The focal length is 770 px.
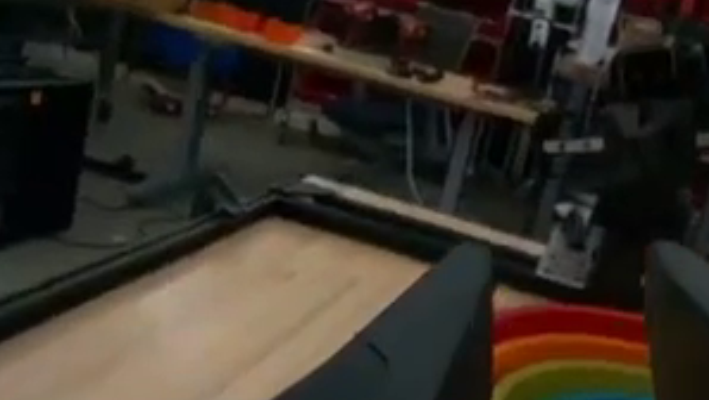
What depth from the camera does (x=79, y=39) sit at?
4054 mm

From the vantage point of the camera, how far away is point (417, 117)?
3611 millimetres

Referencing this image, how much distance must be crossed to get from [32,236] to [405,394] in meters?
2.94

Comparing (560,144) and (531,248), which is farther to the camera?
(531,248)

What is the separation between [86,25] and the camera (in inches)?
159.32

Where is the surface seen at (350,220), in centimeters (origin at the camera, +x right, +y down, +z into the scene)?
(-0.1, 2.1, 83.5)

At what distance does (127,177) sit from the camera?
356.9cm

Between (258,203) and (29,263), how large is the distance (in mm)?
2050

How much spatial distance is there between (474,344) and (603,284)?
707 millimetres

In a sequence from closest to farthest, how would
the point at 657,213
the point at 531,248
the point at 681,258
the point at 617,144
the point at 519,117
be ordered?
the point at 681,258 < the point at 617,144 < the point at 657,213 < the point at 531,248 < the point at 519,117

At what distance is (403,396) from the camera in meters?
0.07

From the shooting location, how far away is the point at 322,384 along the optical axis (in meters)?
0.07

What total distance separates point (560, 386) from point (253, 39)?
108.48 inches

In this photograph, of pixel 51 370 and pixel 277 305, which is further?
pixel 277 305

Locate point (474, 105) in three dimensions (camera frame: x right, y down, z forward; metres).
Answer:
(0.439, -0.343, 2.787)

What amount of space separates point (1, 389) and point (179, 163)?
342.8 centimetres

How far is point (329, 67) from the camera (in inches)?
113.45

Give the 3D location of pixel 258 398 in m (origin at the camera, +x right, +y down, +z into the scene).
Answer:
(-0.057, 0.123, 0.509)

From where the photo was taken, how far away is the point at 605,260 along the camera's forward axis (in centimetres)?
74.2

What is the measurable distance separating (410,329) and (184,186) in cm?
358.6

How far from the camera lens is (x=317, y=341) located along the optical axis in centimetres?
59.6

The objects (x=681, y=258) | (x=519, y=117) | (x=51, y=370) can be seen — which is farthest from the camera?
(x=519, y=117)

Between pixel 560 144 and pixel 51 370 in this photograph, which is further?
pixel 560 144
